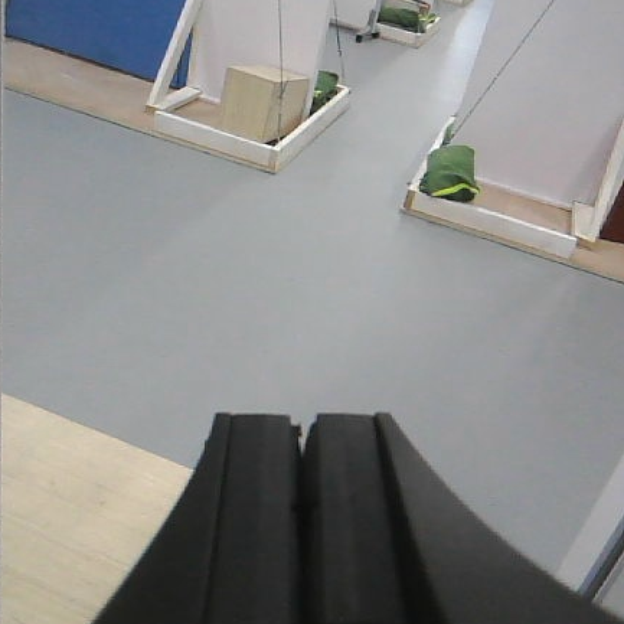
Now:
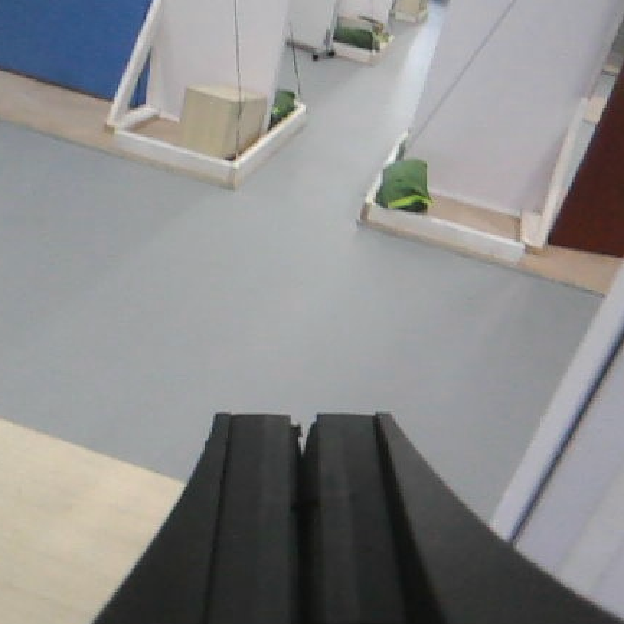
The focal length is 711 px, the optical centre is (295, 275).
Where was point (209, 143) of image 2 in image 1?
[250, 126]
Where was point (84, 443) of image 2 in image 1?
[118, 434]
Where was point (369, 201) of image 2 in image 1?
[413, 188]
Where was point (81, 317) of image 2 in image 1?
[117, 303]
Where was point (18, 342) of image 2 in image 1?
[53, 327]
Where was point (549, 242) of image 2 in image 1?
[602, 237]
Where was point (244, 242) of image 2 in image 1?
[283, 229]
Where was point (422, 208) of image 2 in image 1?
[469, 197]
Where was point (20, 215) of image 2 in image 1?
[59, 196]
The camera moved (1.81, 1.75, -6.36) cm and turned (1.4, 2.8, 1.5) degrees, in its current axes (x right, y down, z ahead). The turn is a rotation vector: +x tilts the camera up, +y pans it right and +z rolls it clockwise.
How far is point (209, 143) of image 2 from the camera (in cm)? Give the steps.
Match in image 1: (250, 126)
Lens distortion: small
With the camera's turn undone = (250, 126) rotated by (-1.4, -2.8, -1.5) degrees = (212, 145)
Disparity in x = 212 - 209 = 3 px, too small to triangulate
Estimated depth ≈ 278.2 cm
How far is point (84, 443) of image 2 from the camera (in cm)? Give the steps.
Match in image 1: (118, 434)
Lens distortion: small
With the camera's turn undone = (118, 434) rotated by (-1.4, -2.8, -1.5) degrees = (84, 460)
Disparity in y = 460 - 443 = 17 px
Pixels from centre = 460 - 275 = 185 px
Depth = (focal length × move down - pixels from centre × move ahead) / disparity = (711 × 1.75 - 185 × (-6.36)) / 17 = (1244.25 - (-1176.6)) / 17 = 2420.85 / 17 = 142.4 cm
